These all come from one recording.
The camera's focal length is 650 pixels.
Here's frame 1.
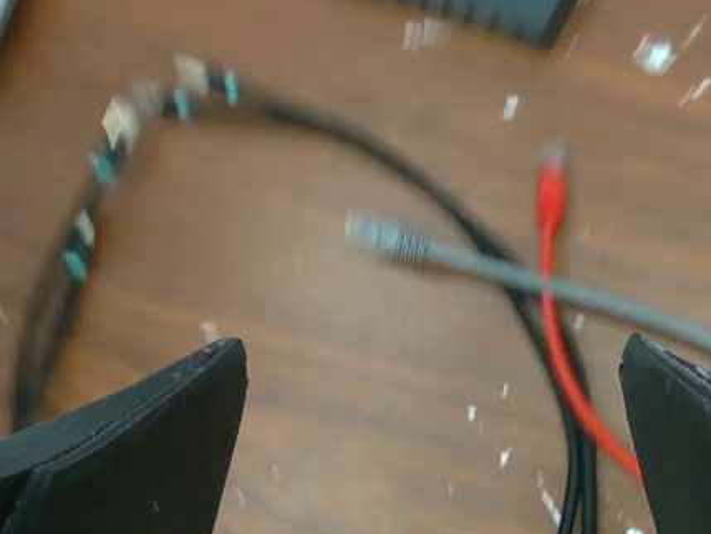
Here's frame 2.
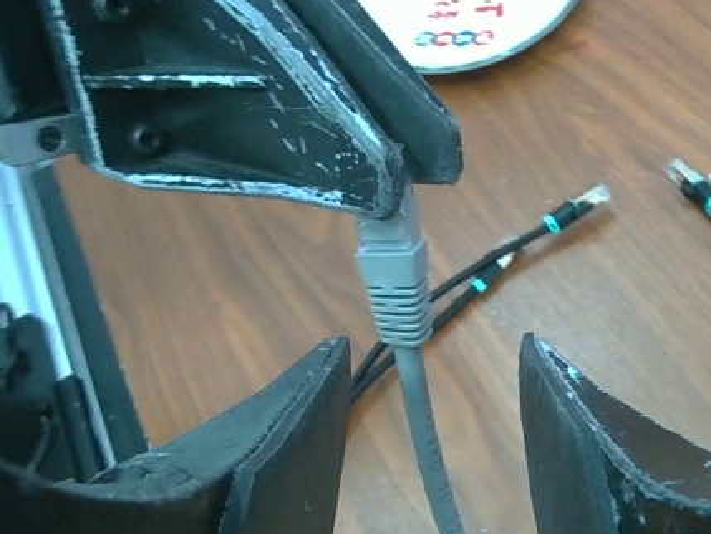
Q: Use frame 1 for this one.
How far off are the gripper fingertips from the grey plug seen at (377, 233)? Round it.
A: I'd put it at 20cm.
